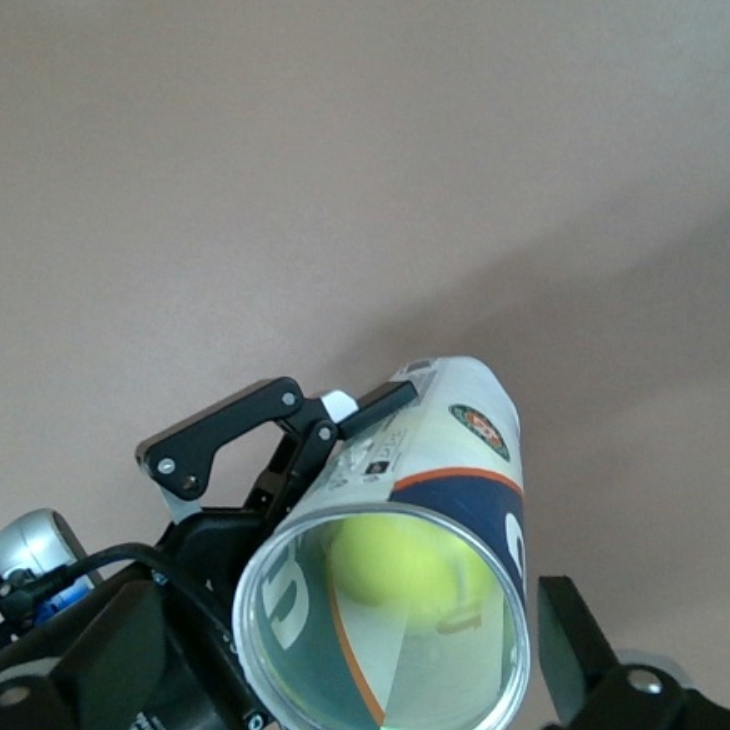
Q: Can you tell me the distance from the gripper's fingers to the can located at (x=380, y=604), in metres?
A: 0.047 m, roughly.
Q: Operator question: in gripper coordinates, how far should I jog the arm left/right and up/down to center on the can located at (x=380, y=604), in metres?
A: Move the gripper 0.007 m right and 0.024 m down.
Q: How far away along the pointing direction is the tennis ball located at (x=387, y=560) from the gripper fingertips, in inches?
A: 1.7 in ahead.
